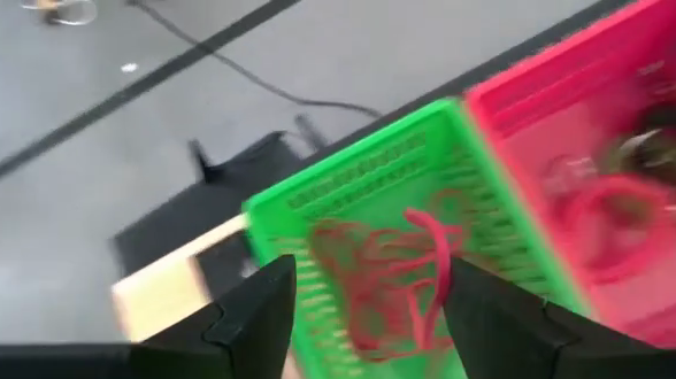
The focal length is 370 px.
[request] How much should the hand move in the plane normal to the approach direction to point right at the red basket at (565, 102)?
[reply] 11.5 centimeters right / 4.2 centimeters up
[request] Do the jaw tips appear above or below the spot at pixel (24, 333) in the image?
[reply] above
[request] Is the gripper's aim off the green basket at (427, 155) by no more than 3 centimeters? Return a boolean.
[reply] false
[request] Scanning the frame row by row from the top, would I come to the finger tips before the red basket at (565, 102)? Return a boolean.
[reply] false
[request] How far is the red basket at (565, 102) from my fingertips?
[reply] roughly 16.8 centimeters
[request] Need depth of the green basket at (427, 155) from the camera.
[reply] roughly 20.4 centimeters
